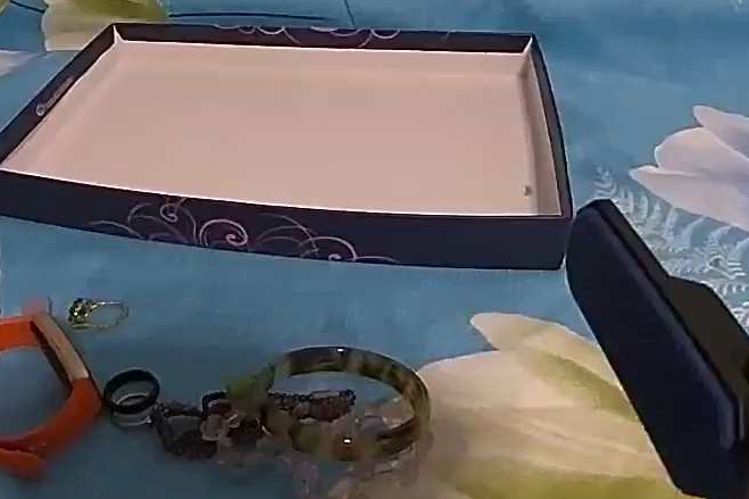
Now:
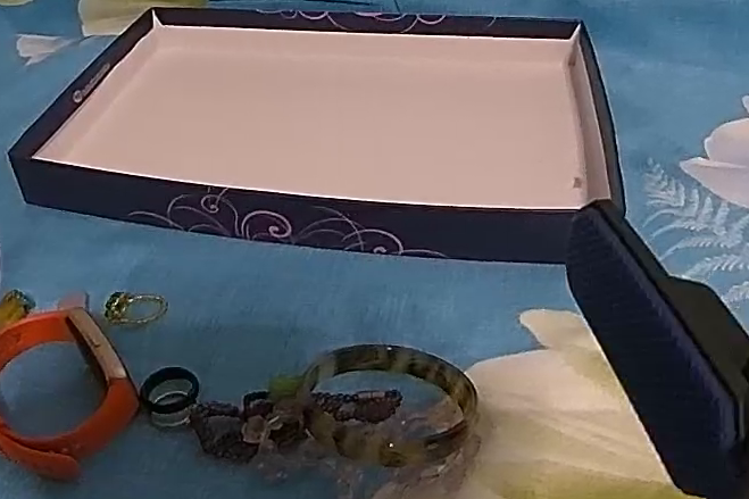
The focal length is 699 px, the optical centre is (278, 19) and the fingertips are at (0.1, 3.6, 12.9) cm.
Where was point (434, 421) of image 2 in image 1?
[386, 418]
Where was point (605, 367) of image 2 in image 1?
[562, 368]
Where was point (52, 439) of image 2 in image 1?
[18, 438]
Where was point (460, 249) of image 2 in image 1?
[412, 255]
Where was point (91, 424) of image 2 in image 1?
[55, 424]
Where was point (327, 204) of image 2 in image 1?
[283, 212]
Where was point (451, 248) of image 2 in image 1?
[403, 254]
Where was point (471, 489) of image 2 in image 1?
[424, 483]
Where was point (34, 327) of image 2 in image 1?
[0, 332]
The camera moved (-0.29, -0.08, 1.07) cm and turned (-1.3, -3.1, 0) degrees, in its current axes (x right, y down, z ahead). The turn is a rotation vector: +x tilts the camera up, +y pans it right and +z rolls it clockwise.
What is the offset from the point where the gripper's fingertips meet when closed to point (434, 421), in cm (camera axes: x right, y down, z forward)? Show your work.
Same point in image 1: (386, 418)
Lens distortion: too large to triangulate
Estimated depth ≈ 21.1 cm
Right of the camera ≈ 5.4 cm
Down from the camera ≈ 14.0 cm
Offset = (right, down, depth) - fingertips = (5.4, 14.0, 21.1) - (0.1, 3.6, 12.9) = (5.3, 10.4, 8.2) cm
Between the fingers? no
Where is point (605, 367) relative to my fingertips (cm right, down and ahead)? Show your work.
Same point in image 1: (562, 368)
Lens distortion: too large to triangulate
Estimated depth ≈ 21.7 cm
Right of the camera ≈ 12.2 cm
Down from the camera ≈ 13.0 cm
Offset = (right, down, depth) - fingertips = (12.2, 13.0, 21.7) - (0.1, 3.6, 12.9) = (12.1, 9.4, 8.8) cm
Between the fingers? no
